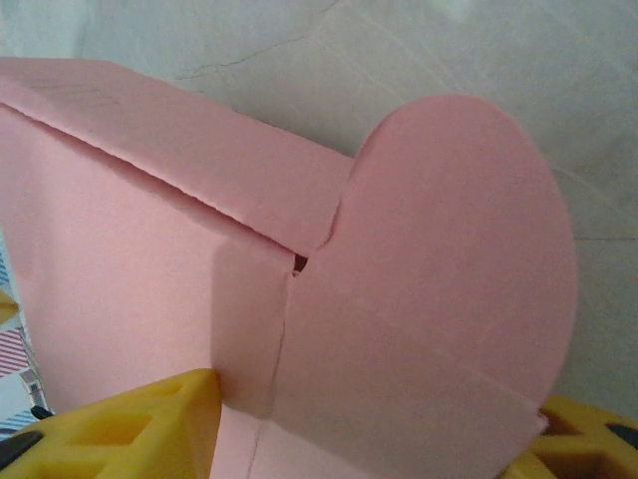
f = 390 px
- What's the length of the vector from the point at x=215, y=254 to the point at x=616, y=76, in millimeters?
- Roughly 78mm.
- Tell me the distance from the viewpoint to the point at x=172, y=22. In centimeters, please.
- That's 15.2cm.
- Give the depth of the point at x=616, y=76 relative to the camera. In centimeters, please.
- That's 6.8cm.
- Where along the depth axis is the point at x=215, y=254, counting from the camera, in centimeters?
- Around 7.4cm.
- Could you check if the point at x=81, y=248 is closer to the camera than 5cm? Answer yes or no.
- No.
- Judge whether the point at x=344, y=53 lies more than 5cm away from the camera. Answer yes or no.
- Yes.
